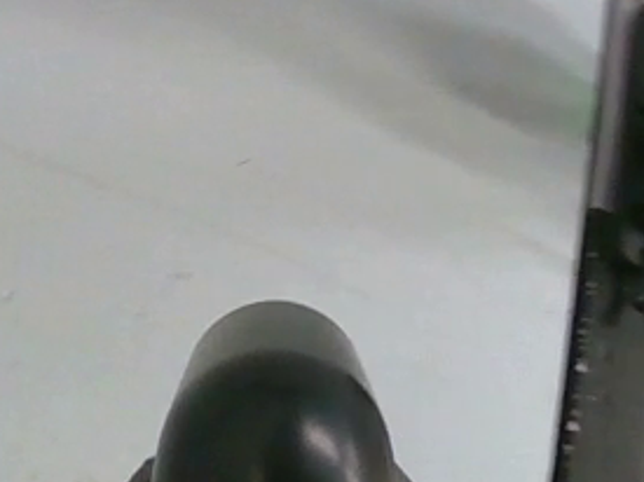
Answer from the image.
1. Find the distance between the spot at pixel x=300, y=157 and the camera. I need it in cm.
Approximately 47.9 cm.
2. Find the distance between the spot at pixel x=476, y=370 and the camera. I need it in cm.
Approximately 45.6 cm.
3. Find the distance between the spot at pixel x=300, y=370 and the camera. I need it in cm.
Approximately 10.3 cm.
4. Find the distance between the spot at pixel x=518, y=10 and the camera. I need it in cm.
Approximately 59.6 cm.
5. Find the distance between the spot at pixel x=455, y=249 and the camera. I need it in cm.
Approximately 48.8 cm.
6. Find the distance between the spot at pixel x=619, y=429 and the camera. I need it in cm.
Approximately 46.8 cm.
